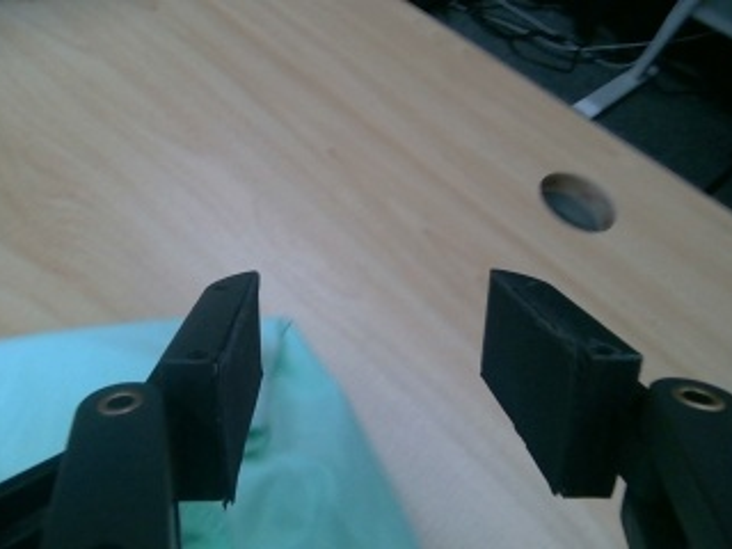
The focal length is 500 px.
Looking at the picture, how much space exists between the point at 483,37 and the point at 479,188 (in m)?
1.646

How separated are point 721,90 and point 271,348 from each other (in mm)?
2226

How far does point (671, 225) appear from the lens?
0.330m

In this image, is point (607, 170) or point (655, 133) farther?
point (655, 133)

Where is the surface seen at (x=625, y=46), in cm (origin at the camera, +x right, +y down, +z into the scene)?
(95.1, -83.9, 189.9)

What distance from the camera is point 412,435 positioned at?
0.213 metres

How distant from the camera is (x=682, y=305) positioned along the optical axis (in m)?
0.293

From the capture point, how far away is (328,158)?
29.2 centimetres

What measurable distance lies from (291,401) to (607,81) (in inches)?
74.96

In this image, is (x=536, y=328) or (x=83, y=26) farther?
(x=83, y=26)

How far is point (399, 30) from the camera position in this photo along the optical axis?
1.272 feet

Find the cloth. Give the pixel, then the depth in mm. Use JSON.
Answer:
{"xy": [14, 422], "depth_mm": 176}

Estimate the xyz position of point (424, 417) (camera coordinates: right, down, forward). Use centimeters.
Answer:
(2.5, 6.2, 21.9)

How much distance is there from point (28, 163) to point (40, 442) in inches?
5.73

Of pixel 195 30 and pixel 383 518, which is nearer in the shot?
pixel 383 518

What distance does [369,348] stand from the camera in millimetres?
230

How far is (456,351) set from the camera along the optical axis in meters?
0.241

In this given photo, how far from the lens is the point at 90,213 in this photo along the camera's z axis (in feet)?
0.764
